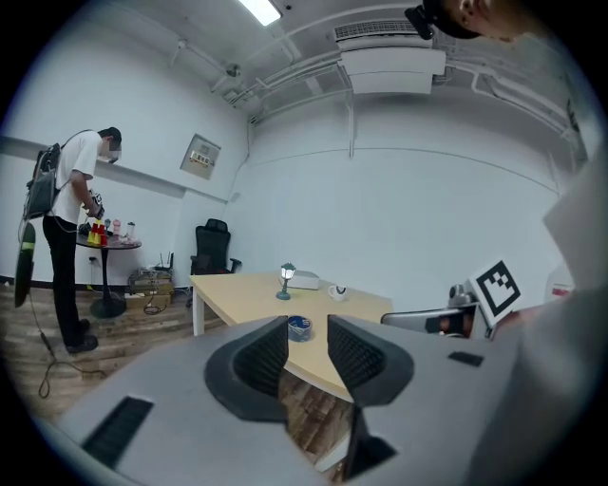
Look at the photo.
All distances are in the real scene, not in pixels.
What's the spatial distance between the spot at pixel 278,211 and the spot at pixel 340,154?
Straight line: 0.96 meters.
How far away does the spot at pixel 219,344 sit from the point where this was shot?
It's about 0.06 meters away.
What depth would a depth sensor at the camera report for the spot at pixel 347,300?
The spot at pixel 347,300 sits about 0.86 meters away.
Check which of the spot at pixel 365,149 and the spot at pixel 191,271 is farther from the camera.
Farther: the spot at pixel 191,271
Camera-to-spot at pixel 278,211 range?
Its depth is about 1.69 meters.
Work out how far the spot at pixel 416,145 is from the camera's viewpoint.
1.00 meters or so.
